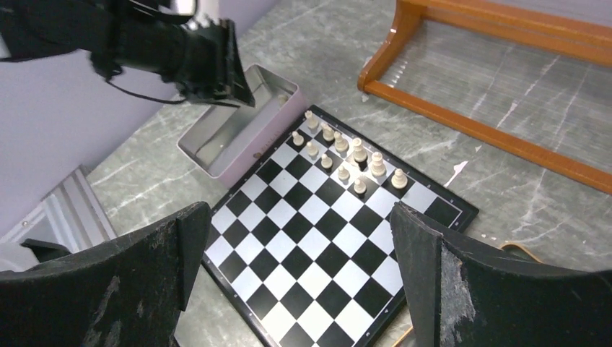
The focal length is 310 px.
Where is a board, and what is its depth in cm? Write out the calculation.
Position in the image: (300, 262)
Opposite edges: (251, 328), (390, 154)
Size in pixels = √((390 − 251)² + (328 − 154)²) = 223 px
Actual size ≈ 28.1 cm
Depth = focal length × actual size ÷ size in pixels = 310 × 28.1 ÷ 223 = 39.1 cm
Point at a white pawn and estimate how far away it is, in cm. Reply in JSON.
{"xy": [377, 166], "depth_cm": 40.6}
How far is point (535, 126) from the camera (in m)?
0.402
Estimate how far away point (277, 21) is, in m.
0.638
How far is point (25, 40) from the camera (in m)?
0.228
